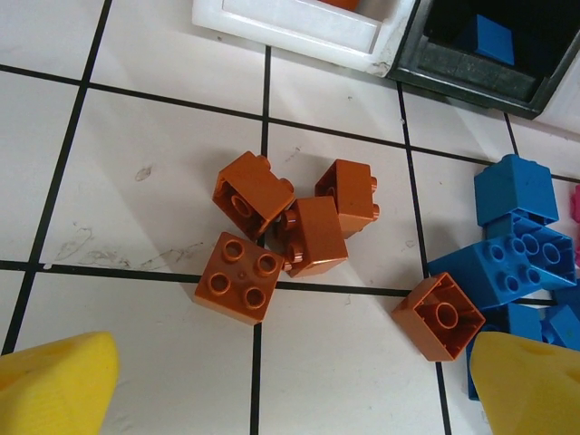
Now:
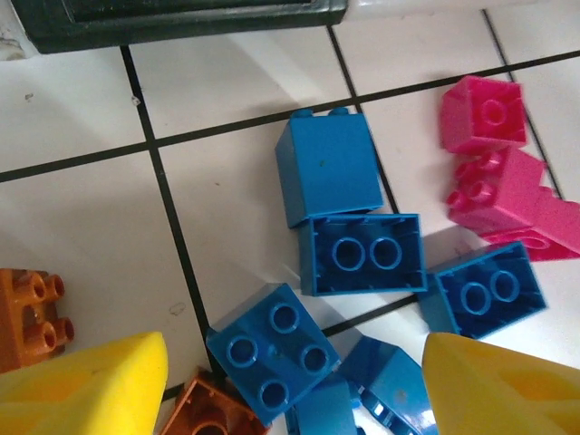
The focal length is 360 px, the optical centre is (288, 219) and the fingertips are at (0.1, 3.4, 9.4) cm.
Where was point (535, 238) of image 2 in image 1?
out of view
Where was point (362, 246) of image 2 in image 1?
[538, 244]
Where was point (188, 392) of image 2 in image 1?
[440, 279]
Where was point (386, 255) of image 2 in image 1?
[550, 255]
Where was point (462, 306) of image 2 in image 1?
out of view
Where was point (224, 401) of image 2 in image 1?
[458, 293]
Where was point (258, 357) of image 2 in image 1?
[504, 261]
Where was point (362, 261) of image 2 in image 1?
[537, 251]
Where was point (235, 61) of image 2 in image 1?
[456, 123]
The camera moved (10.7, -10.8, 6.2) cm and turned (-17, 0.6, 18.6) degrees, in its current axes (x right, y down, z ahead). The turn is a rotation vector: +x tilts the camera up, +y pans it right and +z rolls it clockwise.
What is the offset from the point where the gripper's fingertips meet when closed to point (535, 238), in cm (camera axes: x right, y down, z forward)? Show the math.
Same point in image 1: out of view, so can't triangulate
Estimated depth ≈ 16.3 cm
Right of the camera = (x - centre x) * depth / focal length = (535 - 288) * 16.3 / 360 = 11.2 cm
Down from the camera = (y - centre y) * depth / focal length = (238 - 219) * 16.3 / 360 = 0.9 cm
Offset = (right, down, depth) - fingertips = (11.2, 0.9, 16.3) - (0.1, 3.4, 9.4) = (11.1, -2.5, 6.9) cm
If I closed now, would that point be between the fingertips? no
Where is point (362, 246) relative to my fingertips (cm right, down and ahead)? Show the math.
Same point in image 1: (538, 244)
Lens distortion: small
With the camera's turn undone = (538, 244) rotated by (17, -0.6, -18.6) degrees = (524, 52)
Shift in y = 52 - 246 = -194 px
Pixels from centre = 52 - 219 = -167 px
Depth = (focal length * move down - pixels from centre * move ahead) / shift = (360 * (-10.8) - (-167) * 6.2) / (-194) = (-3888 - (-1035.4)) / (-194) = -2852.6 / (-194) = 14.7 cm
Right of the camera = (x - centre x) * depth / focal length = (362 - 288) * 14.7 / 360 = 3.0 cm
Down from the camera = (y - centre y) * depth / focal length = (246 - 219) * 14.7 / 360 = 1.1 cm
Offset = (right, down, depth) - fingertips = (3.0, 1.1, 14.7) - (0.1, 3.4, 9.4) = (2.9, -2.3, 5.3) cm
If I closed now, would that point be between the fingertips? no
